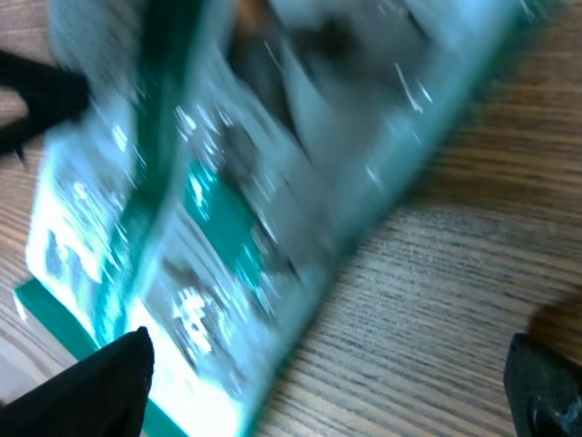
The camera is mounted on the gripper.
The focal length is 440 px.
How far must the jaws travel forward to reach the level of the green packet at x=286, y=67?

1.5 inches.

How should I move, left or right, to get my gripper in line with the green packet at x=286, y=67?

Left!

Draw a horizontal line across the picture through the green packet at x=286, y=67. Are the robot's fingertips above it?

No.

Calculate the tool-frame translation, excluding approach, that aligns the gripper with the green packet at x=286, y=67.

Left: 0.4 inches, up: 2.2 inches.

